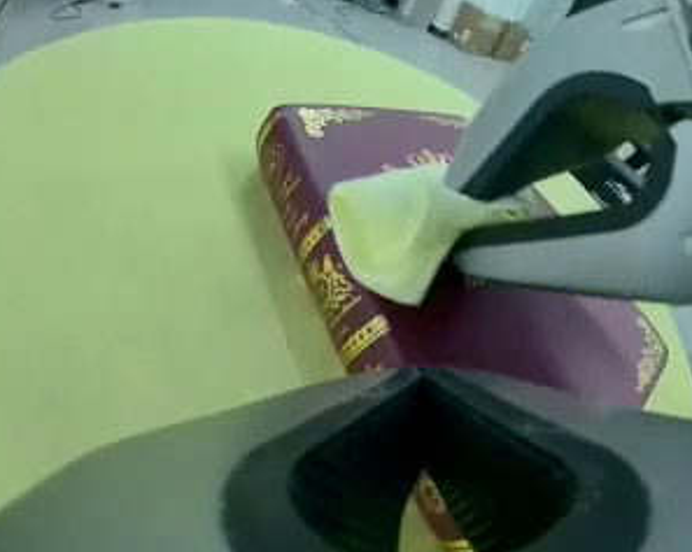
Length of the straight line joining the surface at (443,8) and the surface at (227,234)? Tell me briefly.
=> That's roughly 390 centimetres.
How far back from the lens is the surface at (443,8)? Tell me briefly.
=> Roughly 281 centimetres.
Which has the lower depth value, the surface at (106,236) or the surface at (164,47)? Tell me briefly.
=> That would be the surface at (106,236).
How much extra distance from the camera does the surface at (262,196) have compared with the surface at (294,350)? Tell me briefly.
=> Roughly 4 centimetres.
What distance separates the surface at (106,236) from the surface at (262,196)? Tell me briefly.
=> It's about 8 centimetres.
